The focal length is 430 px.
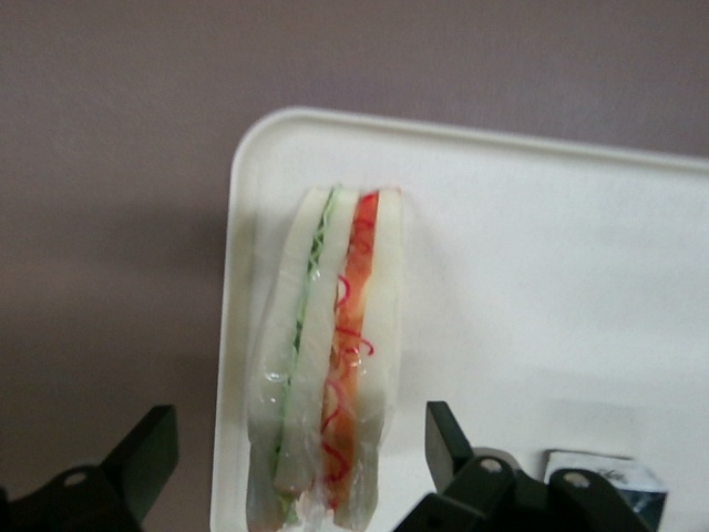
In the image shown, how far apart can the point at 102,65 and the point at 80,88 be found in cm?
1.7

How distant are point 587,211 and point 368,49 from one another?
0.14 metres

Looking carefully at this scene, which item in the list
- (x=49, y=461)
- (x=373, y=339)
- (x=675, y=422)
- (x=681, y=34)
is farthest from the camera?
(x=49, y=461)

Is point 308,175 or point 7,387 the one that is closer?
point 308,175

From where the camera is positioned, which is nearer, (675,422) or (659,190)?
(659,190)

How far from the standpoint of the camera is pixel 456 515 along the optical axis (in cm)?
8.4

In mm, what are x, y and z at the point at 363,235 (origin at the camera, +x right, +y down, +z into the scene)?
(3, -17, 202)

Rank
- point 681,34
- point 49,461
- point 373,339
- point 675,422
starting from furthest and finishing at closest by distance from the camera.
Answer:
point 49,461 > point 675,422 > point 681,34 > point 373,339

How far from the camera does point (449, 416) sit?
137mm

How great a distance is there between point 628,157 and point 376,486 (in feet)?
0.65

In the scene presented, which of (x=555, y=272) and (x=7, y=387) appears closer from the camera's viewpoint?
(x=555, y=272)

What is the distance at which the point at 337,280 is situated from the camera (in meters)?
0.19

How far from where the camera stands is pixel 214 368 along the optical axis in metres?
0.25

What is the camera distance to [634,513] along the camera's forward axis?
0.299 feet

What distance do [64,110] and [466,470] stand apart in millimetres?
252

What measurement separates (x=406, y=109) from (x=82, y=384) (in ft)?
0.79

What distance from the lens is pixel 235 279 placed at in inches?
9.11

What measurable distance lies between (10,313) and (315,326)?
0.19m

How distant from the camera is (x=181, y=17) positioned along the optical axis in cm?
21.1

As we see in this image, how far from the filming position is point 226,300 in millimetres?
231

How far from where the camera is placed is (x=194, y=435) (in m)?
0.25

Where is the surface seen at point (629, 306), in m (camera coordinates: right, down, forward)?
(0.145, 0.018, 0.228)

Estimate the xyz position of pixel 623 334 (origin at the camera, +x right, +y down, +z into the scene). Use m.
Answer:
(0.143, 0.034, 0.231)
